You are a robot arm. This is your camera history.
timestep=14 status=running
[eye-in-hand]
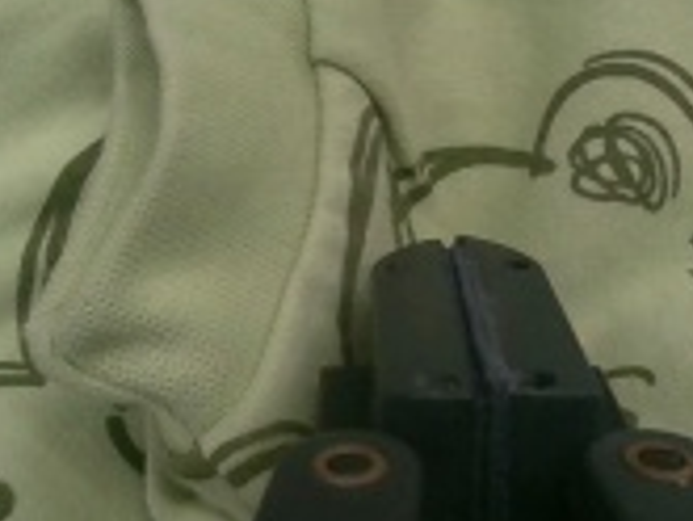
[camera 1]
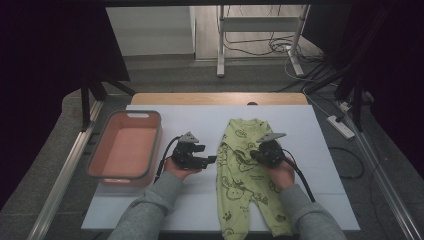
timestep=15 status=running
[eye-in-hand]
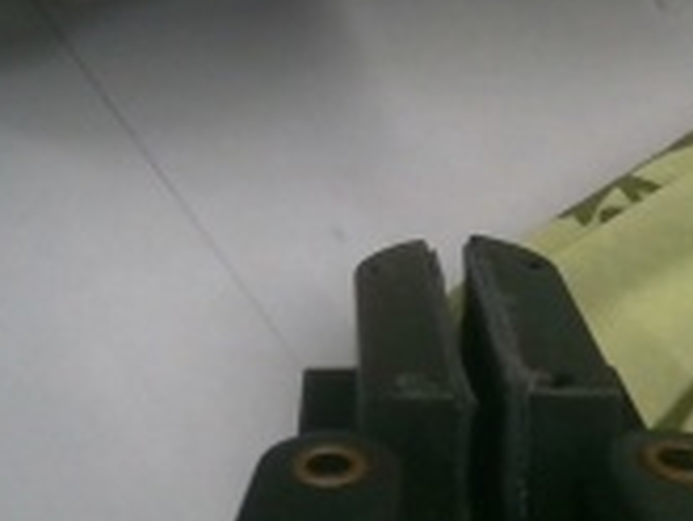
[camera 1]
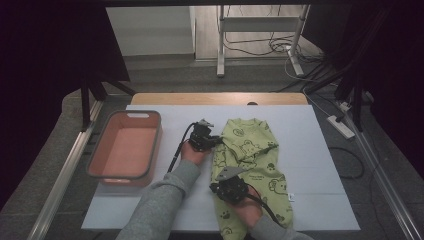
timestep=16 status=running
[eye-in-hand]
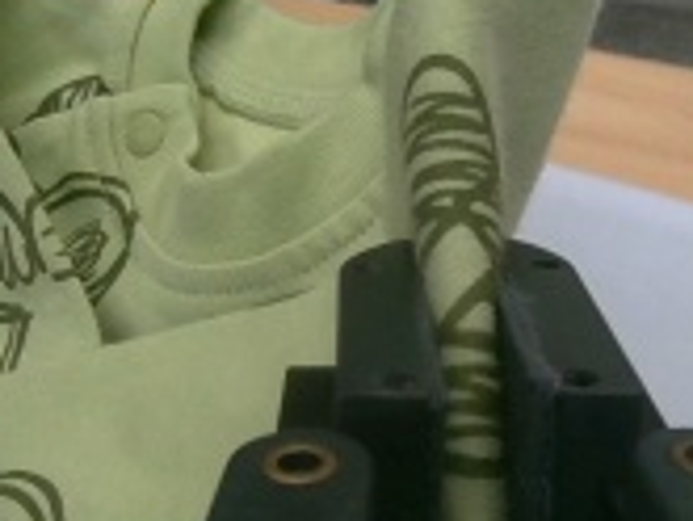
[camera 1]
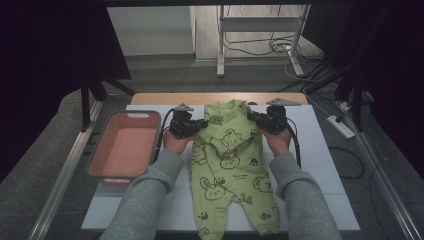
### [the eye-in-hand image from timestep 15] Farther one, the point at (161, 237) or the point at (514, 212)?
Probably the point at (161, 237).

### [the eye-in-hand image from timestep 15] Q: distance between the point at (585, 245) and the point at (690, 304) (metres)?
approx 0.014 meters

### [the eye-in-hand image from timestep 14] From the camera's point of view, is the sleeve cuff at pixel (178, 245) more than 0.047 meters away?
Yep.

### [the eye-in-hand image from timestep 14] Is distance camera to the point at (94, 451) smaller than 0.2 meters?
Yep.

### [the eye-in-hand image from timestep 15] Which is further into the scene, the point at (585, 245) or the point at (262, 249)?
The farther one is the point at (262, 249).

